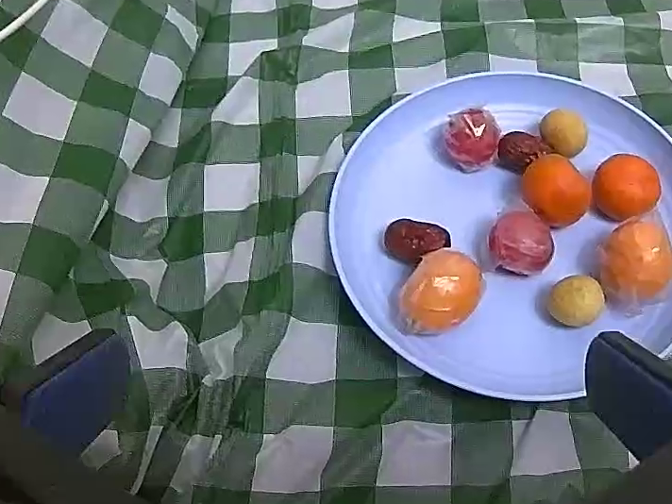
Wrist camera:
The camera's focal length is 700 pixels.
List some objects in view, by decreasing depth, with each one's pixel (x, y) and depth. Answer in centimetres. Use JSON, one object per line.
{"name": "dried red date", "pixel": [515, 150], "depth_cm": 37.8}
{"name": "plastic-wrapped red fruit", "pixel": [472, 135], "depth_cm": 37.8}
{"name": "plastic-wrapped orange fruit", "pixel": [624, 186], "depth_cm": 35.1}
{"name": "plastic-wrapped orange fruit", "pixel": [552, 186], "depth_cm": 34.8}
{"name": "dried red date", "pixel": [409, 241], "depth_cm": 34.7}
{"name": "plastic-wrapped red fruit", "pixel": [520, 243], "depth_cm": 33.6}
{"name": "plastic-wrapped orange fruit", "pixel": [445, 288], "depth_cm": 31.8}

